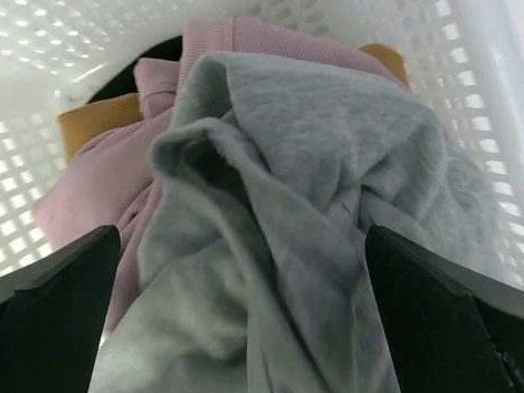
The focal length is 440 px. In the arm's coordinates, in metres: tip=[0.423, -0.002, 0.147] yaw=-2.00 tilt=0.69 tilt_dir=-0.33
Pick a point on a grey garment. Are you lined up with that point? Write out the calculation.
Grey garment: pixel (293, 301)
Spot straight below the gripper: (241, 236)
Offset right in the picture ≈ 0.017 m
Offset up in the picture ≈ -0.009 m
Picture right, in the arm's axes = (cos(yaw), sin(yaw)) = (cos(-2.00), sin(-2.00)) = (-0.416, -0.909)
Picture up, in the arm's axes = (-sin(yaw), cos(yaw)) = (0.909, -0.416)
Move = offset right × picture right + offset up × picture up = 0.017 × (-0.416, -0.909) + (-0.009) × (0.909, -0.416) = (-0.015, -0.012) m
Target = tip + move = (0.423, -0.002) + (-0.015, -0.012) = (0.408, -0.014) m
Length of the move = √((-0.015)² + (-0.012)²) = 0.019 m
Lined up (within 0.02 m)? 0.019 < 0.02, so yes
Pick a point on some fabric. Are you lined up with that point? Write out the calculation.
Fabric: pixel (108, 186)
Spot straight below the gripper: (241, 236)
Offset right in the picture ≈ -0.058 m
Offset up in the picture ≈ 0.012 m
Picture right, in the arm's axes = (cos(yaw), sin(yaw)) = (cos(-2.00), sin(-2.00)) = (-0.416, -0.909)
Picture up, in the arm's axes = (-sin(yaw), cos(yaw)) = (0.909, -0.416)
Move = offset right × picture right + offset up × picture up = -0.058 × (-0.416, -0.909) + 0.012 × (0.909, -0.416) = (0.035, 0.048) m
Target = tip + move = (0.423, -0.002) + (0.035, 0.048) = (0.458, 0.046) m
Length of the move = √(0.035² + 0.048²) = 0.059 m
Lined up (within 0.02 m)? 0.059 ≥ 0.02, so no
